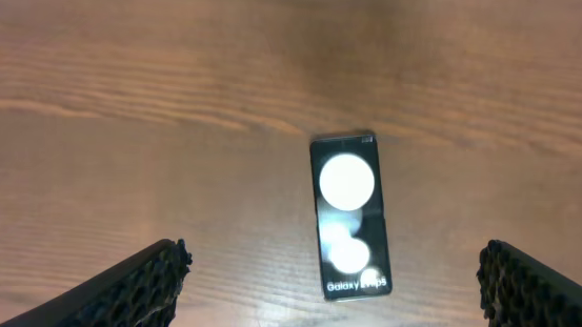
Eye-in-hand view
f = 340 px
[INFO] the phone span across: 6.7 centimeters.
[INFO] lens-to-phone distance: 33.9 centimeters.
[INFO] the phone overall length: 16.1 centimeters.
